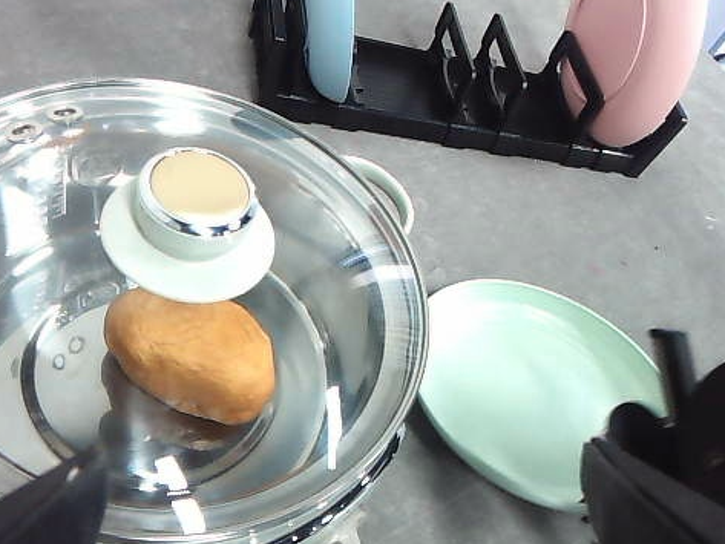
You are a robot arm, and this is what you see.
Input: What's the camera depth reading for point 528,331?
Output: In this image, the depth of point 528,331 is roughly 562 mm.
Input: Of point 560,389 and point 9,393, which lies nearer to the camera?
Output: Of point 560,389 and point 9,393, the camera is closer to point 9,393.
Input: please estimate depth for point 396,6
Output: Point 396,6 appears at a camera distance of 796 mm.
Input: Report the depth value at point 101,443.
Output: Along the camera's viewing axis, point 101,443 is 371 mm out.
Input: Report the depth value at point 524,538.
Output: Point 524,538 lies at roughly 451 mm from the camera.
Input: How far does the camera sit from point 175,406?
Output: The range from the camera to point 175,406 is 359 mm.
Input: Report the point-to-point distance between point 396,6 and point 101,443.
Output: The straight-line distance between point 396,6 and point 101,443 is 604 mm.
